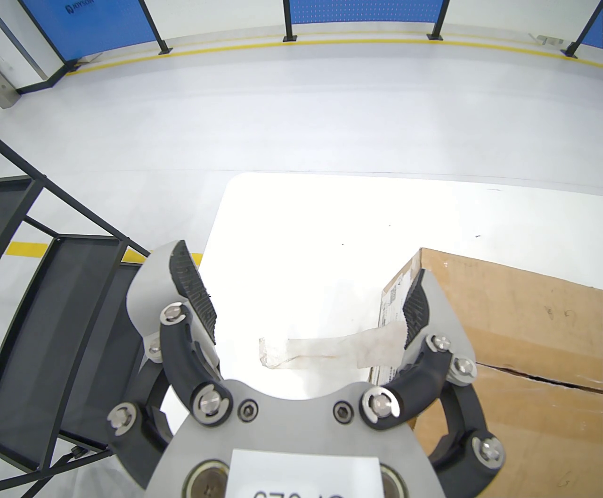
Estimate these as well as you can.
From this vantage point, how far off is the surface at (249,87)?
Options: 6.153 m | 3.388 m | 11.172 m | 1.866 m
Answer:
1.866 m
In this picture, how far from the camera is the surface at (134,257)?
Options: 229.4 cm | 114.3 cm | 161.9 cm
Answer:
114.3 cm
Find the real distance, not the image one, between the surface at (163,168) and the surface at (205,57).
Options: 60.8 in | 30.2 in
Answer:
60.8 in
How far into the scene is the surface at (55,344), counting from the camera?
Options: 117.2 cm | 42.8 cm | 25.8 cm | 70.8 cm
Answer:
70.8 cm
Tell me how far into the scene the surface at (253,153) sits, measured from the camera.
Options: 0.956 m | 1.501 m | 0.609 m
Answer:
1.501 m
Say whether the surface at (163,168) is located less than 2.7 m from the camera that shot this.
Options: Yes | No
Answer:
Yes
